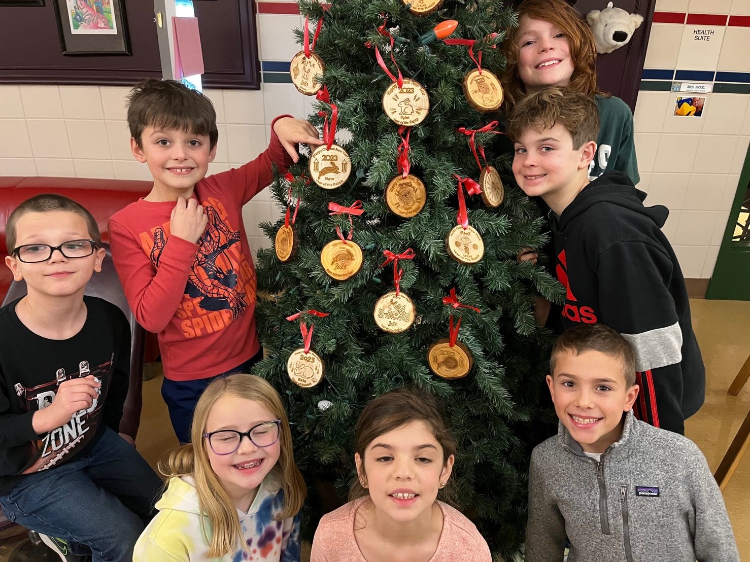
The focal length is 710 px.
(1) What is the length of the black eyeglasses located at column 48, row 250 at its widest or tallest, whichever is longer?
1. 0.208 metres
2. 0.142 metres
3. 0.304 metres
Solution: 2
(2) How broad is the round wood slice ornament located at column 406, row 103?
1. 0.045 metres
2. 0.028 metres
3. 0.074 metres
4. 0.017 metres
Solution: 3
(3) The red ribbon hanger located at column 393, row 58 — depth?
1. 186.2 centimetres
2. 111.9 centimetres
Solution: 2
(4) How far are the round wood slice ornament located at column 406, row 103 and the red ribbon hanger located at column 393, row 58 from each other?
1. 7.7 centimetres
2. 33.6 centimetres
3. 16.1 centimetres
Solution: 1
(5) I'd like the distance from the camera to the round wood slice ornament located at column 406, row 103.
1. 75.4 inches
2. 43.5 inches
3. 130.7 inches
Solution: 2
